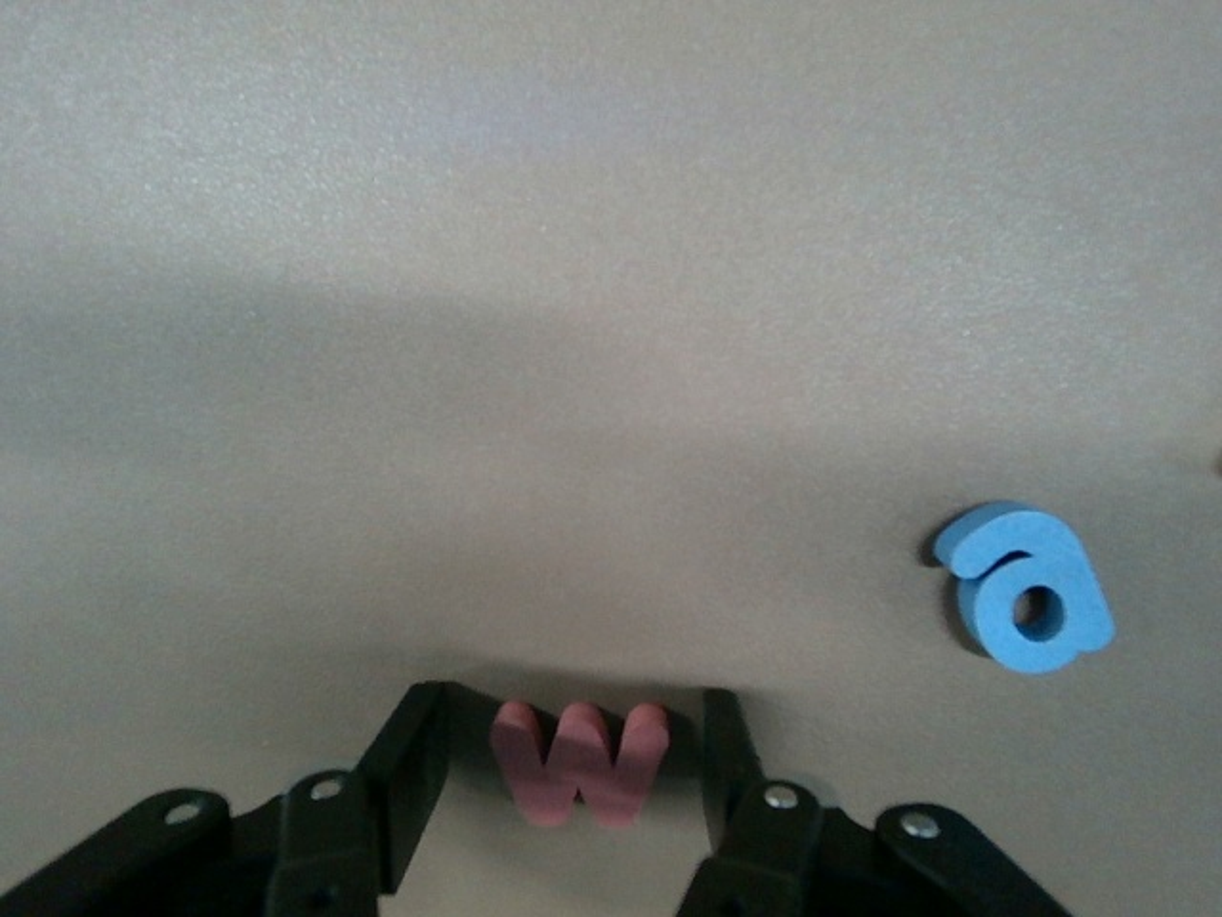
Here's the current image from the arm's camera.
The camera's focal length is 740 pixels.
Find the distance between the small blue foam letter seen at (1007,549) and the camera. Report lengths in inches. 5.4 inches
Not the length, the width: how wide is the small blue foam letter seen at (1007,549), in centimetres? 2.5 centimetres
